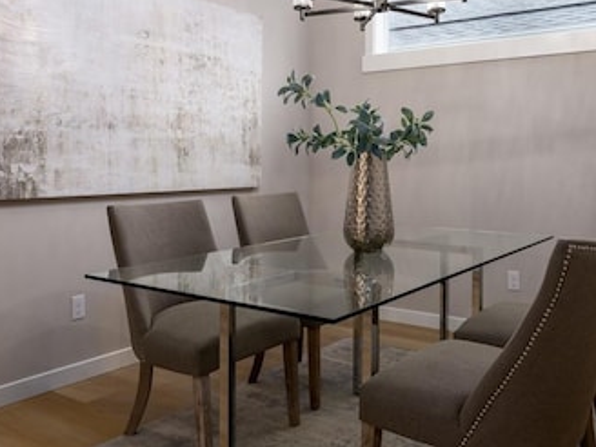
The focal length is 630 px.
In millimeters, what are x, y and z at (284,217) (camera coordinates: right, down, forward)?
(-68, -38, 3191)

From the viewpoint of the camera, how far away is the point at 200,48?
3618 millimetres

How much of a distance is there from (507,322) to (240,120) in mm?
2171

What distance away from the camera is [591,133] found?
3.45 metres

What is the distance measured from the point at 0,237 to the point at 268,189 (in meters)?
1.82

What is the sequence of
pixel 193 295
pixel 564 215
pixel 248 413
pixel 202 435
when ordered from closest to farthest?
pixel 193 295, pixel 202 435, pixel 248 413, pixel 564 215

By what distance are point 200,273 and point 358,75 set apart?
2.65 metres

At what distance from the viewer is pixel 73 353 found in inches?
125

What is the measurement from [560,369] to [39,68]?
2.49 meters

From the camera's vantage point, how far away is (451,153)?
395cm

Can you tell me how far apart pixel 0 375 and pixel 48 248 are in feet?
1.93

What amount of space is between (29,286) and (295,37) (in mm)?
2468

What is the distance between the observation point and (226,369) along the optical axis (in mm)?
1815

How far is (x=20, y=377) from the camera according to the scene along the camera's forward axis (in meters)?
2.96

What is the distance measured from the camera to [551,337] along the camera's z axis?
1.43 m

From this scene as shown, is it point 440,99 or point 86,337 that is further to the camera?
point 440,99

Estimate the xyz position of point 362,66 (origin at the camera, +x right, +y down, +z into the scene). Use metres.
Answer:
(0.45, -1.09, 4.26)

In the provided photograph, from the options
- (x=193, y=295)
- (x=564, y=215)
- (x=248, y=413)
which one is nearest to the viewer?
(x=193, y=295)

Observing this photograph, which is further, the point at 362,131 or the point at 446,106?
the point at 446,106

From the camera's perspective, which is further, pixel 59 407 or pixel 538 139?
pixel 538 139

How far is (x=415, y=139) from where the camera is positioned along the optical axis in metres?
2.42

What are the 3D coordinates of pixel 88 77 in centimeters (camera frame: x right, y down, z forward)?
(-103, -72, 305)

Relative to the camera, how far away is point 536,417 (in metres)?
1.51
